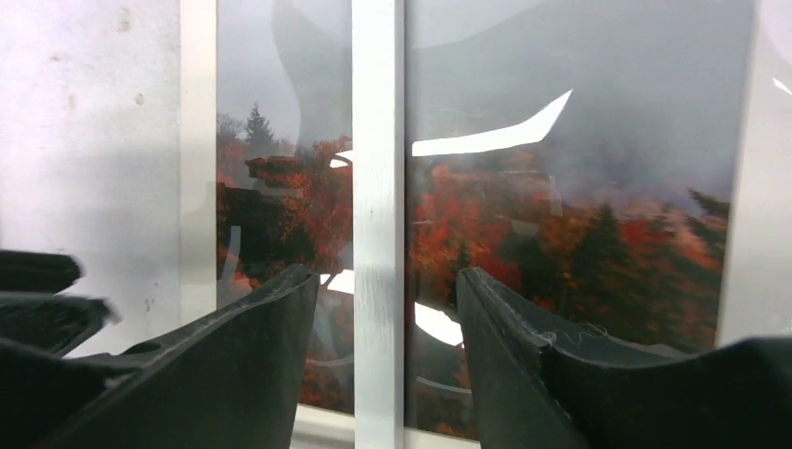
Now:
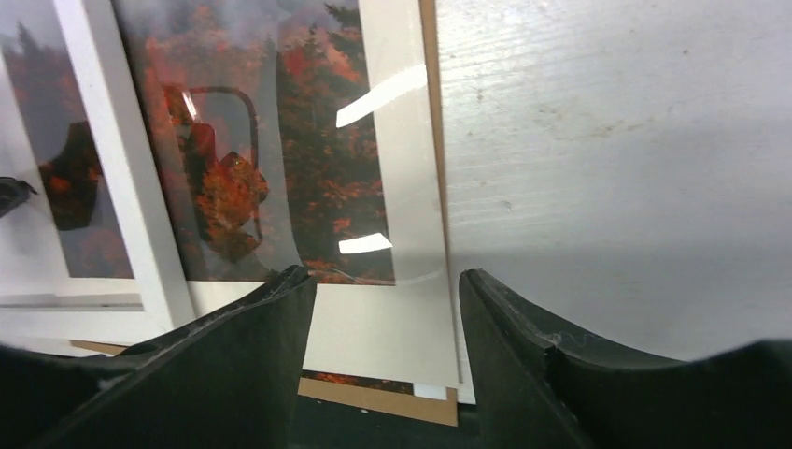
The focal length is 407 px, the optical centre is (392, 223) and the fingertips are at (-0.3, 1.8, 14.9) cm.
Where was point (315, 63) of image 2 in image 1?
[660, 239]
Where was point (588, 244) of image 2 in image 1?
out of view
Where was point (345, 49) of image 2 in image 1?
[702, 235]
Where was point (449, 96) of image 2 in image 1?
out of view
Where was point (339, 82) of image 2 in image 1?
[687, 264]
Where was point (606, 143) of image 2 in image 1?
out of view
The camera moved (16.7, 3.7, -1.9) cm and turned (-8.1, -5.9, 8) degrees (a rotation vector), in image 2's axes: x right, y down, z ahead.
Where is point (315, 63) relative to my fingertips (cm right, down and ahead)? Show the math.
Same point in image 1: (660, 239)
Lens distortion: small
Without the rotation = (660, 239) rotated by (8.1, 5.9, -8) degrees = (724, 136)
Shift in x = 724 - 315 = 409 px
Pixels from centre = 724 - 392 = 332 px
Depth = (focal length * move right - pixels from centre * move ahead) / shift = (407 * 16.7 - 332 * (-1.9)) / 409 = (6796.9 - (-630.8)) / 409 = 7427.7 / 409 = 18.2 cm
Right of the camera = (x - centre x) * depth / focal length = (315 - 392) * 18.2 / 407 = -3.4 cm
Down from the camera = (y - centre y) * depth / focal length = (63 - 223) * 18.2 / 407 = -7.2 cm
From the fingertips = (right, down, depth) - fingertips = (-3.4, -7.2, 18.2) - (-0.3, 1.8, 14.9) = (-3.1, -9.0, 3.3) cm
Between the fingers? no
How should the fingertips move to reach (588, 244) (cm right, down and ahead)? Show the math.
Same point in image 1: out of view, so can't triangulate
Estimated depth ≈ 15.4 cm
Right of the camera = (x - centre x) * depth / focal length = (588 - 392) * 15.4 / 407 = 7.4 cm
Down from the camera = (y - centre y) * depth / focal length = (244 - 223) * 15.4 / 407 = 0.8 cm
From the fingertips = (right, down, depth) - fingertips = (7.4, 0.8, 15.4) - (-0.3, 1.8, 14.9) = (7.7, -1.0, 0.5) cm
Between the fingers? no
